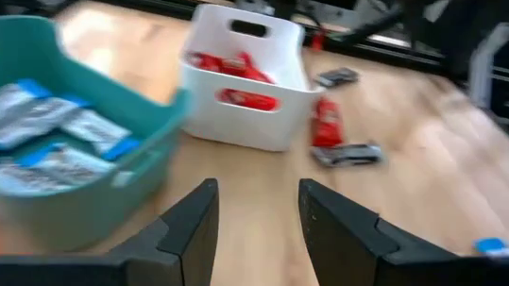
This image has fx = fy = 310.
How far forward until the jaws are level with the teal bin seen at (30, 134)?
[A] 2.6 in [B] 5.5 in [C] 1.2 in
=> B
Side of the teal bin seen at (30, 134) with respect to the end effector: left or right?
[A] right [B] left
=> B
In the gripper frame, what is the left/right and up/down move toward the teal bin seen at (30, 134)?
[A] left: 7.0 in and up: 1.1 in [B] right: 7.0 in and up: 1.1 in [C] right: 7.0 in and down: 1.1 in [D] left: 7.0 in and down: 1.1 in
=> D
